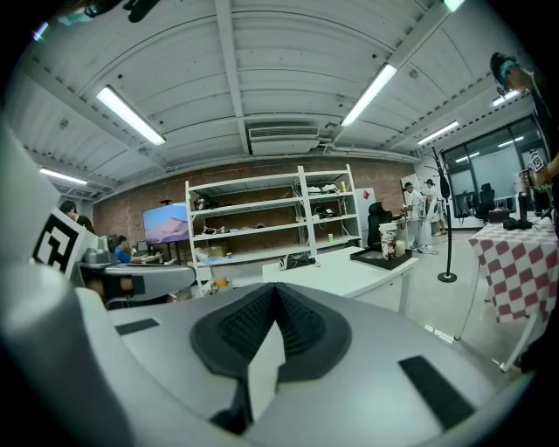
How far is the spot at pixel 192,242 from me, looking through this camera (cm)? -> 190
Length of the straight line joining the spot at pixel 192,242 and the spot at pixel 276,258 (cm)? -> 158
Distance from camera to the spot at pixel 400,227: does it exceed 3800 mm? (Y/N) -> N.
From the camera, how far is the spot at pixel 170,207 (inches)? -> 80
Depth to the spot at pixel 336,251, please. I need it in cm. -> 100
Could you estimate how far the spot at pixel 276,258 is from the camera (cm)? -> 261
